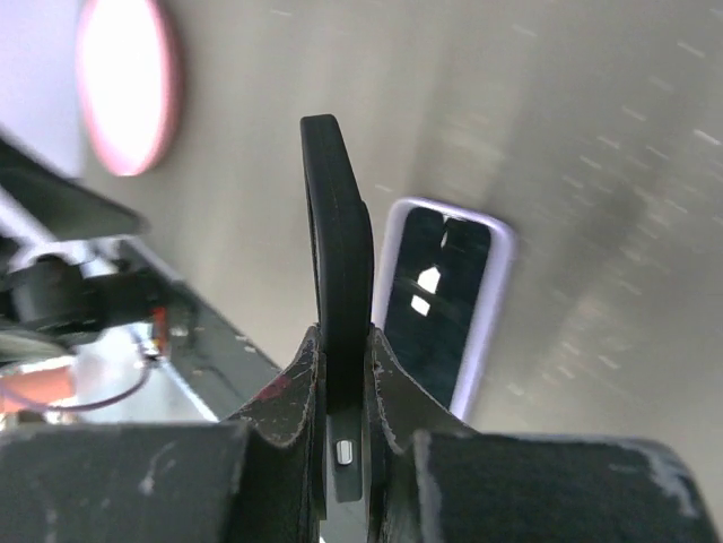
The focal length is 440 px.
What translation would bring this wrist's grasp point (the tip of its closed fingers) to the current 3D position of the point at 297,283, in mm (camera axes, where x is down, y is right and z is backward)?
(-13, -50, -223)

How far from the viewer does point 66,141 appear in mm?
664

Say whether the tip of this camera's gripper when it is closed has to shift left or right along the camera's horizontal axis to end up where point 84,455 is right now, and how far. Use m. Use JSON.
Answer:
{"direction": "left", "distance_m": 0.017}

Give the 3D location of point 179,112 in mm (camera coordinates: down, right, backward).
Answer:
(-168, -188, -455)

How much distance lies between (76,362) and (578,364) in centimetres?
85.4

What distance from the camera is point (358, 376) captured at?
99mm

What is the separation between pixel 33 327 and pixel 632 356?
0.492 meters

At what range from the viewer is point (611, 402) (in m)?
0.225

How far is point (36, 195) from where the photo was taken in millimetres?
257

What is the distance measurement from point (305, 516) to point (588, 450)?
0.037m

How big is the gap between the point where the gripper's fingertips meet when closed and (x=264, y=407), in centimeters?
6.9

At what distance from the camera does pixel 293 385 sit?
0.305ft

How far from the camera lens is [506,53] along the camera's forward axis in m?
0.235

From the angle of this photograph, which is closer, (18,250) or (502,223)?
(502,223)

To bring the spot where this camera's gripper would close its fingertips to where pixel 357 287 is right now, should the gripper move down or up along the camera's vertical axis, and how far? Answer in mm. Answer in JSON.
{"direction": "up", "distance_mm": 17}

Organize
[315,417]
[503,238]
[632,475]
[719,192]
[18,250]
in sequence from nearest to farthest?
[632,475] < [315,417] < [719,192] < [503,238] < [18,250]

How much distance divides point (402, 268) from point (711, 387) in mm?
168

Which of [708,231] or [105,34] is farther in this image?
[105,34]

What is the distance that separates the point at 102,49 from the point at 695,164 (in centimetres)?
58.9

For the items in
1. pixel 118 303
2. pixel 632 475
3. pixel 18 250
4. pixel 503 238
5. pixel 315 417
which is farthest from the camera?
pixel 118 303

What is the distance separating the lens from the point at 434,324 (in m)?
0.277

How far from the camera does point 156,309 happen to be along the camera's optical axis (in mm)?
528

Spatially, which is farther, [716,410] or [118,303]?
[118,303]

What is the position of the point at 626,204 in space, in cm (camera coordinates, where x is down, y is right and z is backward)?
(-3.4, 12.6, -20.9)

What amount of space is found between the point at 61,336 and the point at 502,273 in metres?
0.422

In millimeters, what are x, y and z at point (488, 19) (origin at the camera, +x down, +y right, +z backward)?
(-139, 69, -238)

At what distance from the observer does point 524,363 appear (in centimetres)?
25.3
